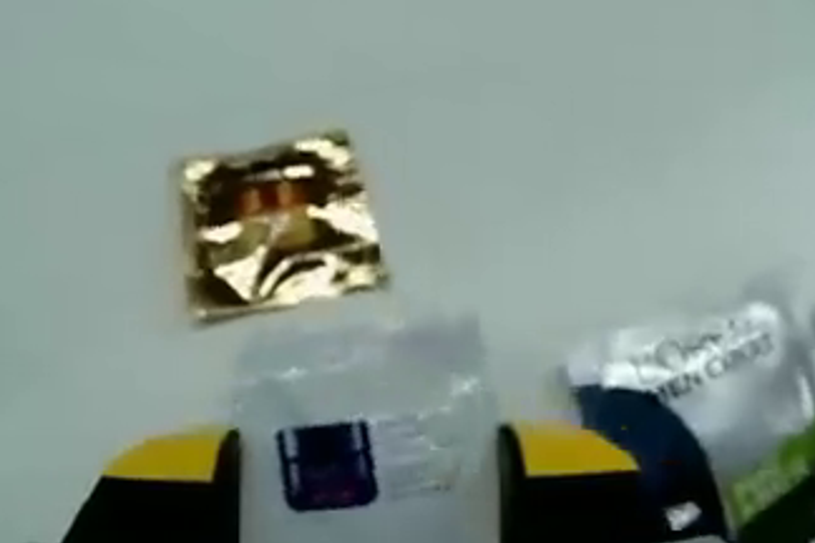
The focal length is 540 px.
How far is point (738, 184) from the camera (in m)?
0.191
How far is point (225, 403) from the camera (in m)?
0.143
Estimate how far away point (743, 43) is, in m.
0.251
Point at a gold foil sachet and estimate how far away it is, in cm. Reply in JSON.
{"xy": [280, 227], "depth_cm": 17.4}
